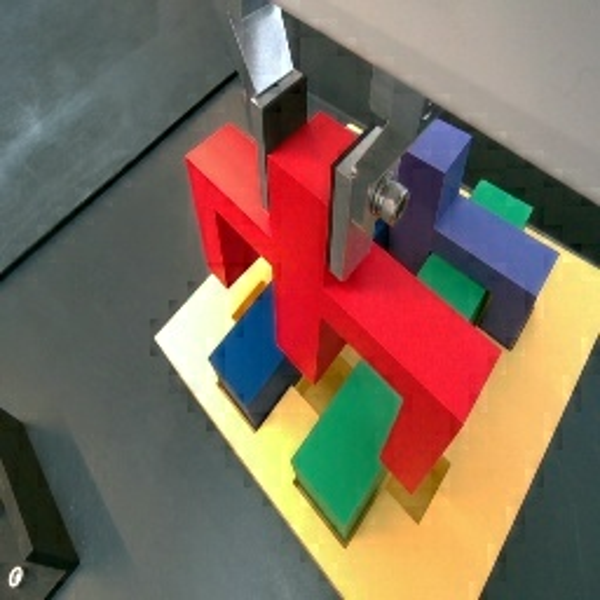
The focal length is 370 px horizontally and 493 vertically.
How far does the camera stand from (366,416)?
0.20 metres

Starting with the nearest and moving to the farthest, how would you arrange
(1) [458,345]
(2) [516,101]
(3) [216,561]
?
(2) [516,101] < (1) [458,345] < (3) [216,561]

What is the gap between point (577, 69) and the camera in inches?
2.24

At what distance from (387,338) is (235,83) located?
44.6 cm

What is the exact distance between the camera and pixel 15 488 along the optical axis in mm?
246

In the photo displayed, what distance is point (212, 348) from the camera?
0.26 metres

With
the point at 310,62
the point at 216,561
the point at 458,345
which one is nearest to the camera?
the point at 458,345

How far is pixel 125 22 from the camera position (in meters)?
0.45

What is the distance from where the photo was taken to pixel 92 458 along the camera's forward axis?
0.965 feet

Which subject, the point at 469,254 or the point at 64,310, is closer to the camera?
the point at 469,254

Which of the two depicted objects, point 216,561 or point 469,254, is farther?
point 216,561

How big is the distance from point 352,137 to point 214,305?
168 mm

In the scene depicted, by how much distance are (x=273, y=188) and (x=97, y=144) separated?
382 millimetres

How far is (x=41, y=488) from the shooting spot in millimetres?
276

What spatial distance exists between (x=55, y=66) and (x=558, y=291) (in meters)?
0.52

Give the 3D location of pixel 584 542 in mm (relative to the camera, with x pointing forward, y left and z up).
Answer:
(227, -182, -114)

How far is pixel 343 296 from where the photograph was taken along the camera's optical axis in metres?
0.14

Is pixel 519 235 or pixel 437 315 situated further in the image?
pixel 519 235

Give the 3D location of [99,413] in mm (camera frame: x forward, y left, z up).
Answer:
(311, 166, -73)

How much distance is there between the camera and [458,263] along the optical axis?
0.23 metres

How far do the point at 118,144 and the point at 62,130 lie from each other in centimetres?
5.9

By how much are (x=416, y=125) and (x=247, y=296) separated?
192 millimetres

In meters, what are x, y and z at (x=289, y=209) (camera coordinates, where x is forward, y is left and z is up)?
(0.138, 0.001, 0.025)
